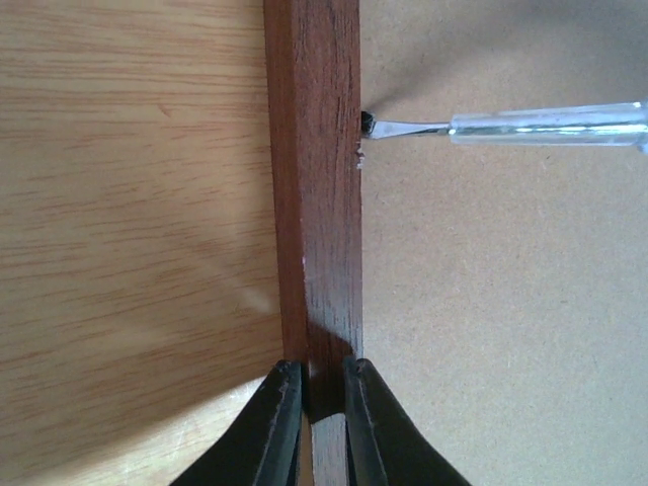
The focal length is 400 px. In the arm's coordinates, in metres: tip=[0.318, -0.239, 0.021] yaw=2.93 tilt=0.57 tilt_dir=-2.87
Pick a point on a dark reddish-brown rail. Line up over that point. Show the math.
Dark reddish-brown rail: at (311, 34)
Going straight down, the gripper lands at: (323, 380)
Gap right in the image: about -0.005 m
Gap up in the image: about 0.077 m
Image right, in the arm's axes = (cos(yaw), sin(yaw)) = (cos(2.93), sin(2.93)) = (-0.978, 0.210)
Image up, in the arm's axes = (-sin(yaw), cos(yaw)) = (-0.210, -0.978)
Move = gap right * image right + gap up * image up = -0.005 * (-0.978, 0.210) + 0.077 * (-0.210, -0.978) = (-0.011, -0.076) m
Goal = tip + move = (0.318, -0.239) + (-0.011, -0.076) = (0.307, -0.315) m
Distance to move = sqrt((-0.011)^2 + (-0.076)^2) = 0.077 m
Lined up before moving (within 0.02 m)? 0.077 >= 0.02, so no
